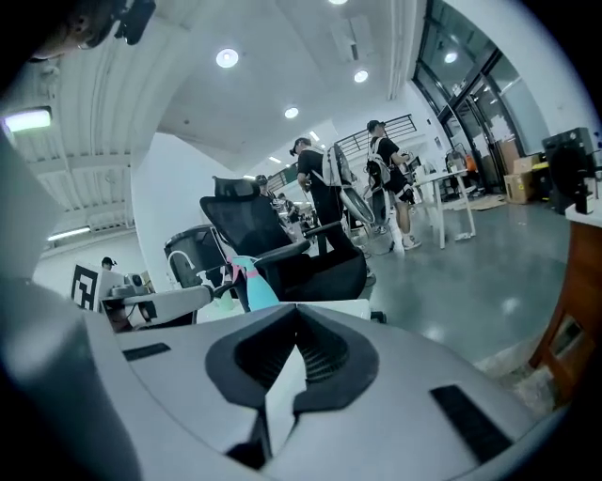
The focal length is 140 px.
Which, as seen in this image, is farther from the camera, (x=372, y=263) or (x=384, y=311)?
(x=372, y=263)

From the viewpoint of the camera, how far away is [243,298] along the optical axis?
15.89 inches

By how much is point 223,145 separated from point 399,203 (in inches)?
246.50

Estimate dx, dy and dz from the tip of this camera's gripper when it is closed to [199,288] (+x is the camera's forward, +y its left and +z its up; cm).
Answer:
(4.4, 11.8, -1.1)

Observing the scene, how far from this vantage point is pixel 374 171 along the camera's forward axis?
1460 millimetres

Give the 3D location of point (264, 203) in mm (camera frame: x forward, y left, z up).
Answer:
(1000, 256, 247)

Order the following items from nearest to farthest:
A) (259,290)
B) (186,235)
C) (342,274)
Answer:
(259,290) → (342,274) → (186,235)

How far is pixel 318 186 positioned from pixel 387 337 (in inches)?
54.74

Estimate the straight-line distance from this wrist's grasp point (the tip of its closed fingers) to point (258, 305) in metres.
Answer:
0.283

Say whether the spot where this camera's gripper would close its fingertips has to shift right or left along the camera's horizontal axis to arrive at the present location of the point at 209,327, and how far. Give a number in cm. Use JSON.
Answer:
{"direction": "left", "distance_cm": 4.0}

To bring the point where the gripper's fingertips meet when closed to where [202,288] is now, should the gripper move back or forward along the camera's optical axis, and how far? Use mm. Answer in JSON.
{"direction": "forward", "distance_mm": 48}

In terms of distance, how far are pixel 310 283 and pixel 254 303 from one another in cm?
26.9

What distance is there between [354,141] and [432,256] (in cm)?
521.2

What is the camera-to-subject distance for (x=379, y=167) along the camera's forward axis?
53.72 inches

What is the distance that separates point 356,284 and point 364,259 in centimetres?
22.4

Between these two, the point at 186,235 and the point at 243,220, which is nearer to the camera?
the point at 243,220

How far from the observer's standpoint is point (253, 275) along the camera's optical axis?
350 mm

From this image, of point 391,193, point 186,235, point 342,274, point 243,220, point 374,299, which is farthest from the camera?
point 391,193

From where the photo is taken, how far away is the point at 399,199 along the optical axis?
1.408 m

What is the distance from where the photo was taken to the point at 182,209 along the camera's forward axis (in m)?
2.244

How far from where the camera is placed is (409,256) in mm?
1372

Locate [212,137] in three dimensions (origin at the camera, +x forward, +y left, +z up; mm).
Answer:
(4082, 3215, 3654)

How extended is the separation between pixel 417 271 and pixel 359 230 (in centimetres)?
253.3

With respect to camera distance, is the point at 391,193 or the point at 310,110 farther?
the point at 310,110

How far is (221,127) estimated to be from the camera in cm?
384.2

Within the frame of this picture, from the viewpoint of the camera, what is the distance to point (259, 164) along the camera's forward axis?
6318mm

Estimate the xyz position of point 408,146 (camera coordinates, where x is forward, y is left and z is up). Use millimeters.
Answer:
(3795, -3842, 3238)
